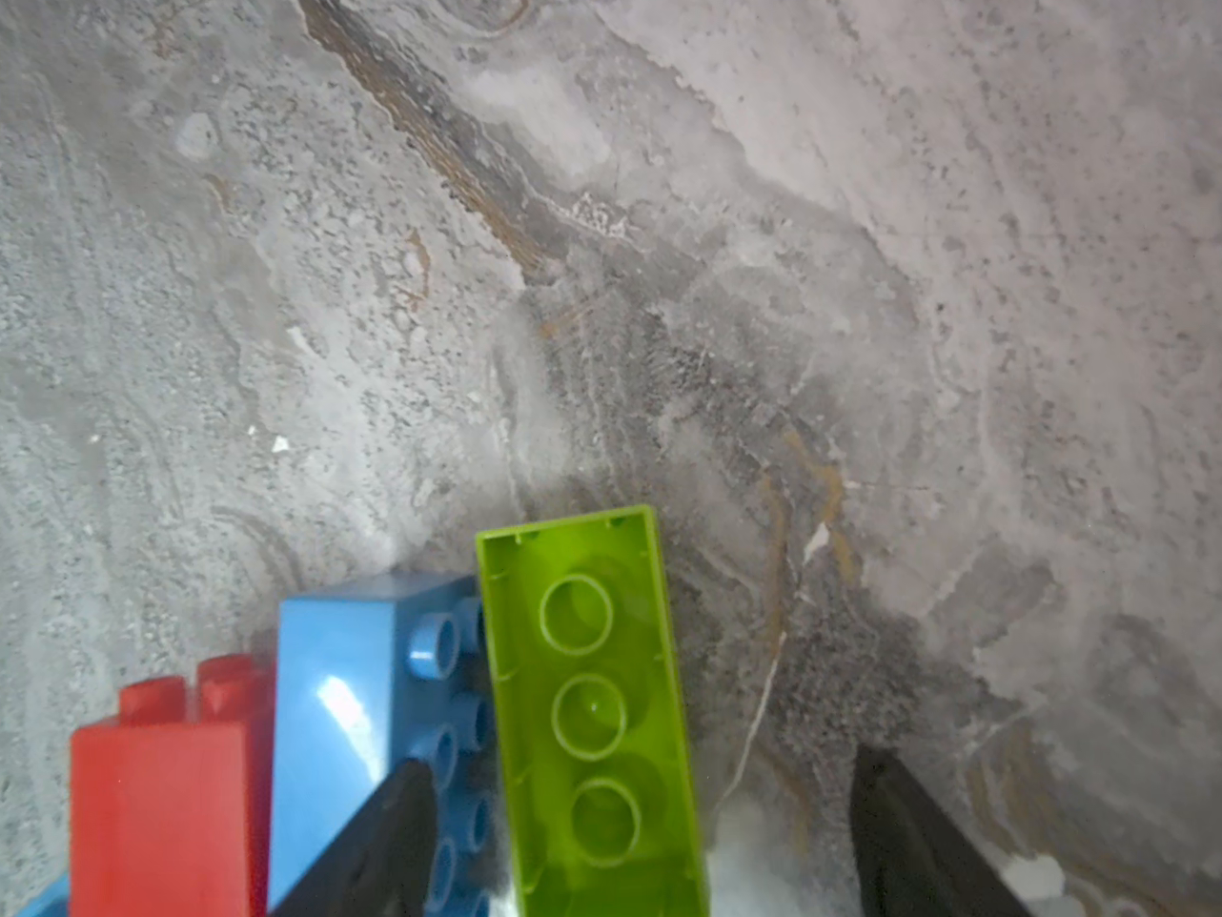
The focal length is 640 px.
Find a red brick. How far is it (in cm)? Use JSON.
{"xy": [160, 806], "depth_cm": 10.0}
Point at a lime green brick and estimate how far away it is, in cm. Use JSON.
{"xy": [589, 716], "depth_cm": 11.1}
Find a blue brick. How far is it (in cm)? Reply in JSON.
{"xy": [356, 687], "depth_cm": 9.7}
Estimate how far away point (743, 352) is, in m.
0.123
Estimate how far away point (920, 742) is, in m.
0.112
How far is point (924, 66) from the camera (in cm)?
12.3
